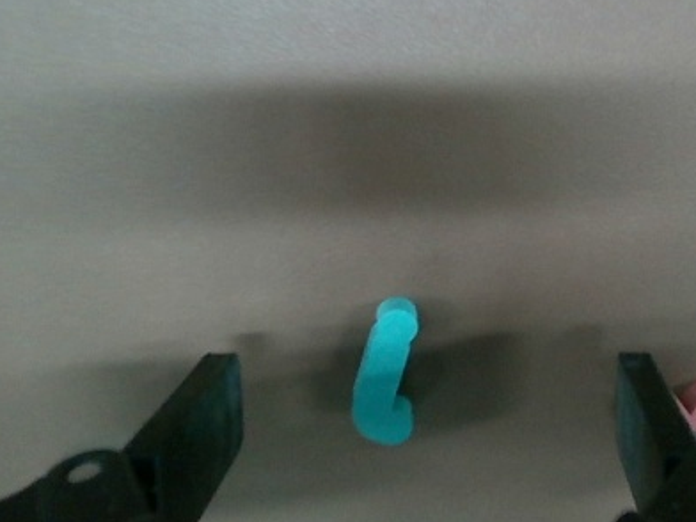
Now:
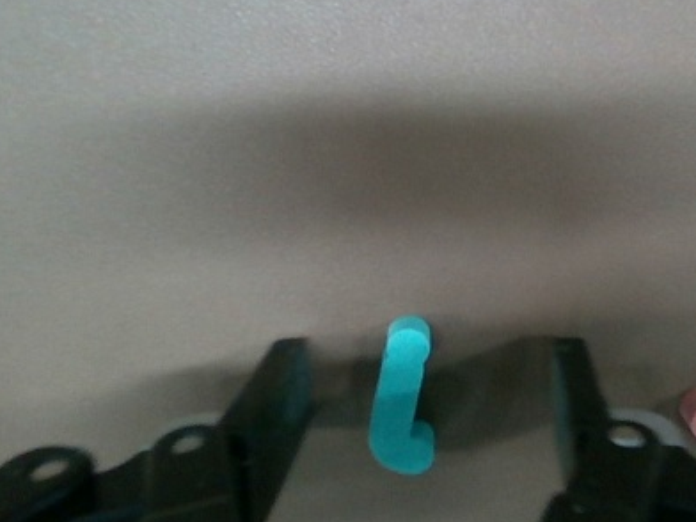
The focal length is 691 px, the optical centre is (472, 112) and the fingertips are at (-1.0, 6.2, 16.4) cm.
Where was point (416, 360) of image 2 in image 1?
[403, 340]
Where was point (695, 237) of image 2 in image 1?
[667, 237]
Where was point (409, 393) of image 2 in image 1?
[393, 370]
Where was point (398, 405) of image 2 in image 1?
[382, 381]
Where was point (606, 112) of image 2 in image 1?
[599, 118]
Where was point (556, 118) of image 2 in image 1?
[552, 120]
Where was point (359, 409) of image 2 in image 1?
[341, 385]
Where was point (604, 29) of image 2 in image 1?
[604, 42]
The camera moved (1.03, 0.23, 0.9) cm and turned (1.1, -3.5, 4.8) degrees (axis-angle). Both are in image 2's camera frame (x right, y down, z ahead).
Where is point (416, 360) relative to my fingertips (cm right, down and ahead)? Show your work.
In image 1: (403, 340)
Lens distortion: small
With the camera's turn undone = (403, 340) rotated by (-1.1, 3.5, -4.8) degrees = (465, 357)
Disparity in x = 465 - 416 = 49 px
Pixels from centre = 465 - 472 = -7 px
Depth = (focal length * move right - pixels from centre * move ahead) / disparity = (691 * 1.03 - (-7) * 0.9) / 49 = (711.73 - (-6.3)) / 49 = 718.03 / 49 = 14.7 cm
Right of the camera = (x - centre x) * depth / focal length = (416 - 472) * 14.7 / 691 = -1.2 cm
Down from the camera = (y - centre y) * depth / focal length = (360 - 112) * 14.7 / 691 = 5.3 cm
Offset = (right, down, depth) - fingertips = (-1.2, 5.3, 14.7) - (-1.0, 6.2, 16.4) = (-0.2, -0.9, -1.7) cm
Is that point where the fingertips would close? maybe
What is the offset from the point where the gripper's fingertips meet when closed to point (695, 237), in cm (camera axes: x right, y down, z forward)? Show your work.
In image 1: (667, 237)
Lens distortion: small
With the camera's turn undone = (667, 237) rotated by (-1.1, 3.5, -4.8) degrees = (725, 234)
Disparity in x = 725 - 695 = 30 px
Pixels from centre = 725 - 472 = 253 px
Depth = (focal length * move right - pixels from centre * move ahead) / disparity = (691 * 1.03 - 253 * 0.9) / 30 = (711.73 - 227.7) / 30 = 484.03 / 30 = 16.1 cm
Right of the camera = (x - centre x) * depth / focal length = (695 - 472) * 16.1 / 691 = 5.2 cm
Down from the camera = (y - centre y) * depth / focal length = (237 - 112) * 16.1 / 691 = 2.9 cm
Offset = (right, down, depth) - fingertips = (5.2, 2.9, 16.1) - (-1.0, 6.2, 16.4) = (6.2, -3.3, -0.3) cm
Is that point where the fingertips would close? no
